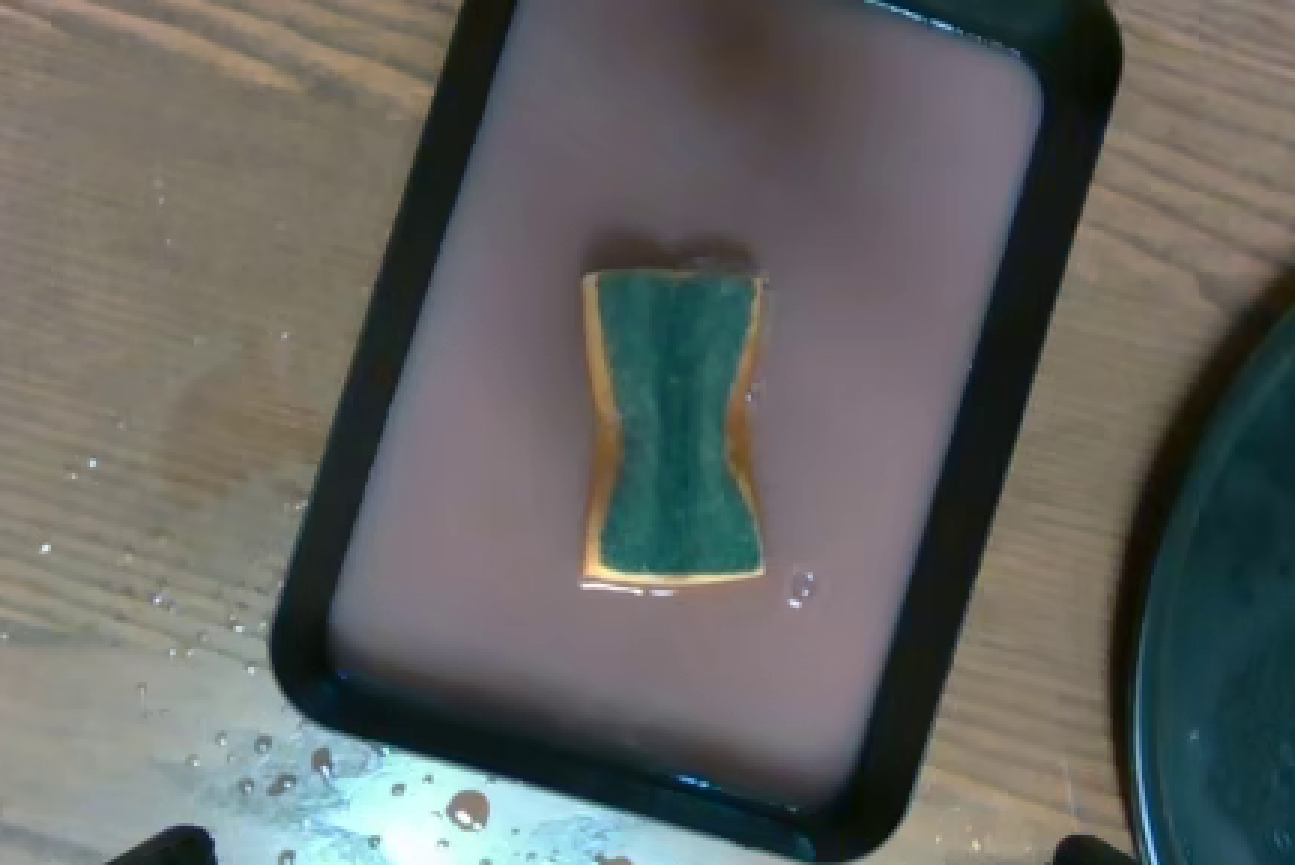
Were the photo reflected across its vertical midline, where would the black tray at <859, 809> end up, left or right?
left

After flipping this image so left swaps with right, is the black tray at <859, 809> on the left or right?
left

